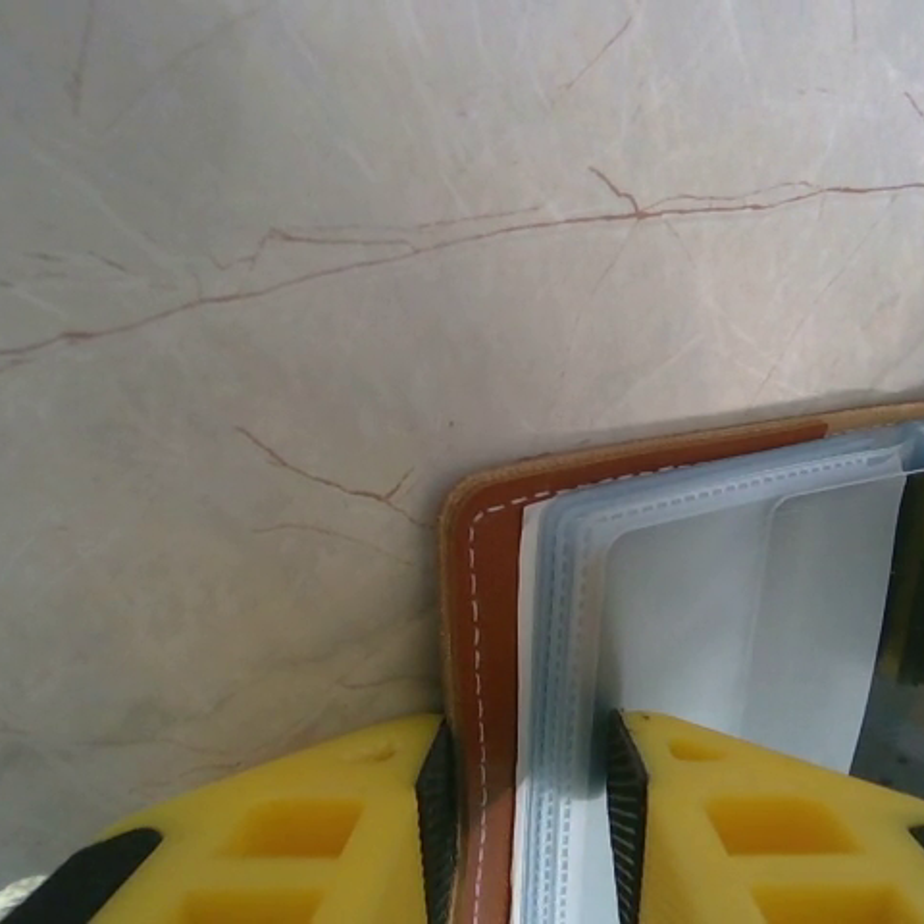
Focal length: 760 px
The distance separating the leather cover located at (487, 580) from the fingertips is 3 cm.
